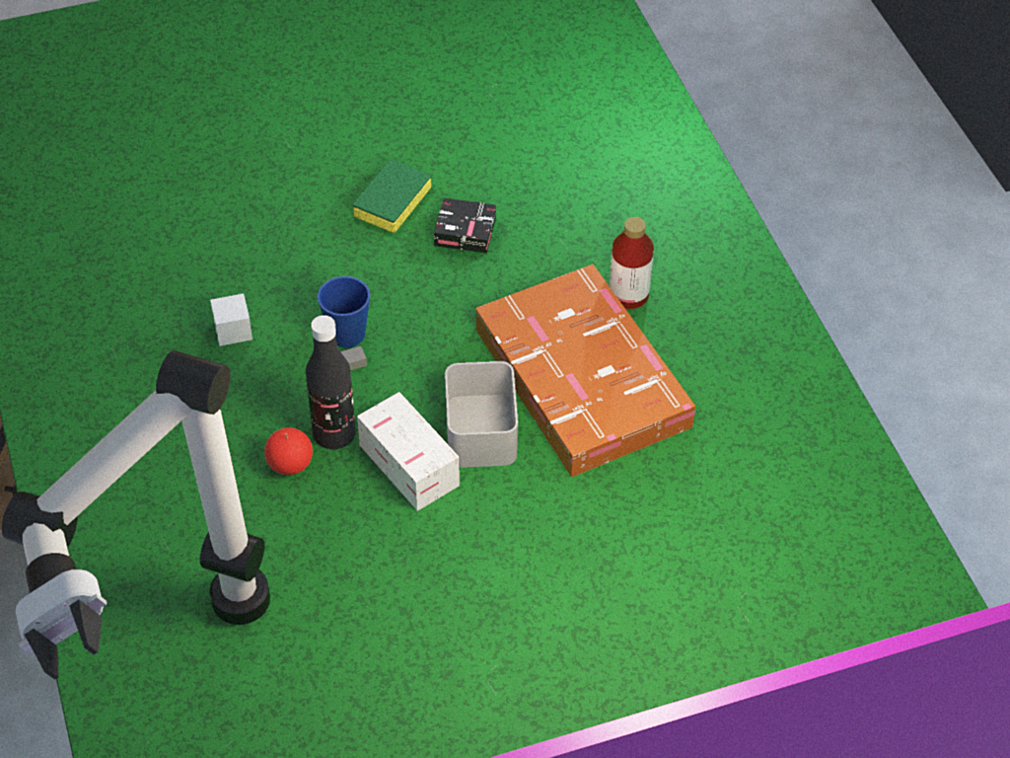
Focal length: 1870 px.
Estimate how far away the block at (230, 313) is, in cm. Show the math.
Actual size ≈ 6.5 cm
Edges: (227, 297), (236, 342)
Size in pixels = sqrt((236 - 227)^2 + (342 - 297)^2) = 46 px
Depth = focal length * actual size / size in pixels = 1870 * 6.5 / 46 = 264.2 cm
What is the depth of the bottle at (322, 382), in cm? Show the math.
Actual size ≈ 5.8 cm
Edges: (307, 384), (350, 380)
Size in pixels = sqrt((350 - 307)^2 + (384 - 380)^2) = 43 px
Depth = focal length * actual size / size in pixels = 1870 * 5.8 / 43 = 252.2 cm
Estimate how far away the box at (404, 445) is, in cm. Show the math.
Actual size ≈ 15.2 cm
Edges: (372, 409), (445, 492)
Size in pixels = sqrt((445 - 372)^2 + (492 - 409)^2) = 111 px
Depth = focal length * actual size / size in pixels = 1870 * 15.2 / 111 = 256.1 cm
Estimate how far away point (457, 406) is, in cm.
263.3
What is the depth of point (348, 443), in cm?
259.1
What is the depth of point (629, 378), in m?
2.607
